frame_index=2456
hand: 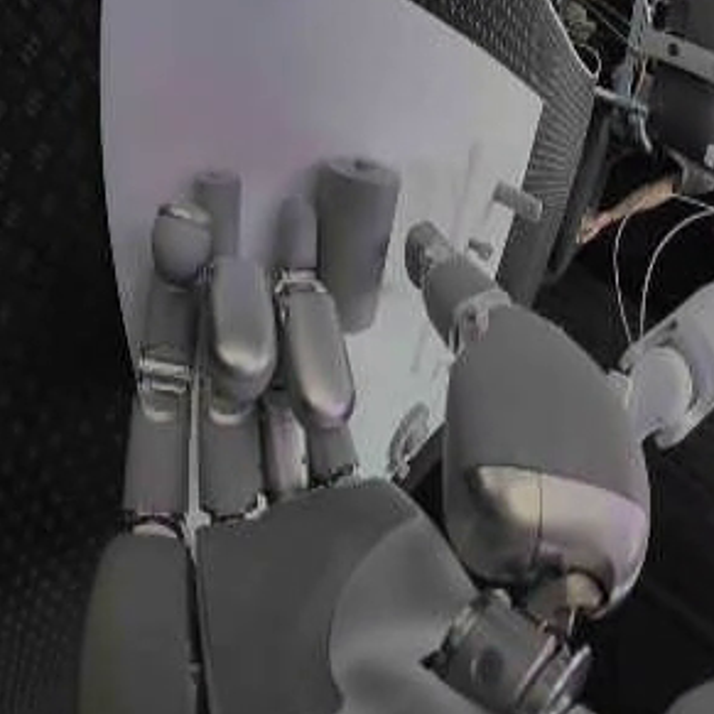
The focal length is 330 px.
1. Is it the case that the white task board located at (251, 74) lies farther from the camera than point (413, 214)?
No.
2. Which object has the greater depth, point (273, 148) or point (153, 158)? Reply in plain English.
Point (273, 148) lies farther out.
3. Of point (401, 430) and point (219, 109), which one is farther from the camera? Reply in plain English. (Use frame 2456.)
Point (401, 430).
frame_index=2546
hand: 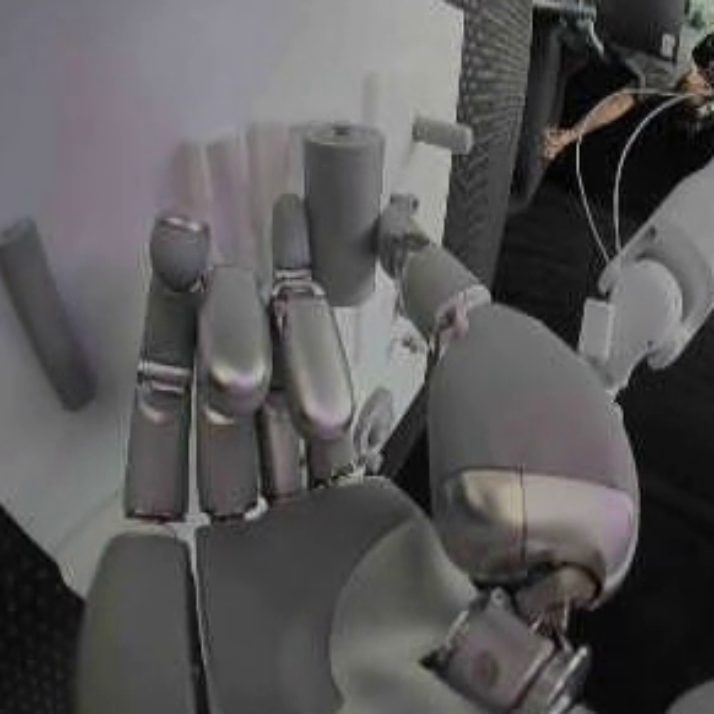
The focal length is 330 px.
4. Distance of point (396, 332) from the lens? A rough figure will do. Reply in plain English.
Roughly 328 mm from the viewpoint.
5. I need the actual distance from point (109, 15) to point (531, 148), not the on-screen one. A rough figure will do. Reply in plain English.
~1468 mm
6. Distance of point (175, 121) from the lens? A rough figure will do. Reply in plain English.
Approximately 95 mm.
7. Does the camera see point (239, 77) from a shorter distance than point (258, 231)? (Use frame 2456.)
Yes.
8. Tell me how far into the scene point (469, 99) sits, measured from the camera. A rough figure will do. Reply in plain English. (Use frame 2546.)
Roughly 301 mm.
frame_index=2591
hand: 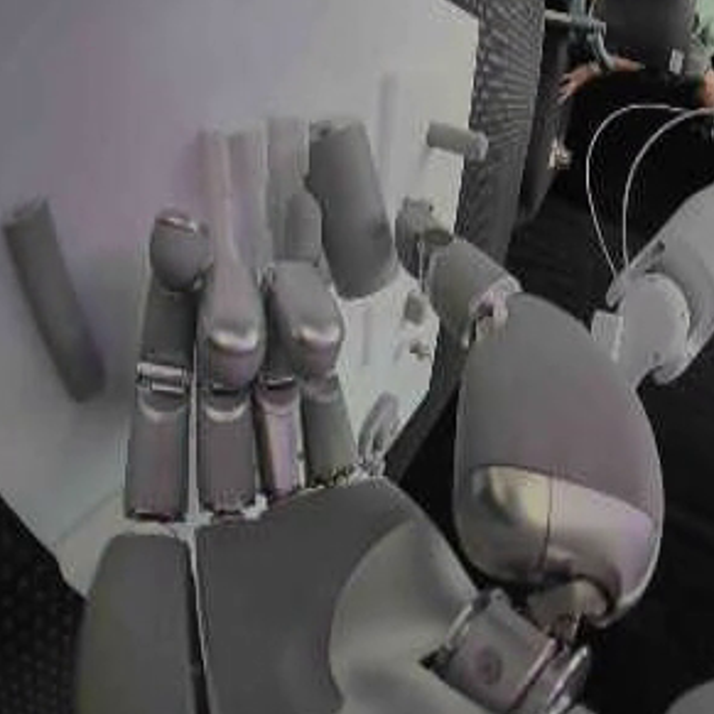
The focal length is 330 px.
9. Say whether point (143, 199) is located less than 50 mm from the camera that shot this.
No.
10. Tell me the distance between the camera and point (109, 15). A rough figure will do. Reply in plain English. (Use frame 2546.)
Its depth is about 61 mm.
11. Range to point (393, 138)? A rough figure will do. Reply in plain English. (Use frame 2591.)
It's about 189 mm away.
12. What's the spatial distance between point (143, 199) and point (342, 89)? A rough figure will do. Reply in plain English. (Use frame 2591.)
The distance is about 105 mm.
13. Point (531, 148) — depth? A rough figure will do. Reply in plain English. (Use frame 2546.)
I'd estimate 1133 mm.
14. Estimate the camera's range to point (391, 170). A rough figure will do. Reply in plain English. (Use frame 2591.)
It's about 198 mm away.
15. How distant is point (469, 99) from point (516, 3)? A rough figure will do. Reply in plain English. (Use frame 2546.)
That's roughly 230 mm.
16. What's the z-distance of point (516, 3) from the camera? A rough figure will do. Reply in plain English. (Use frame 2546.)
I'd estimate 338 mm.
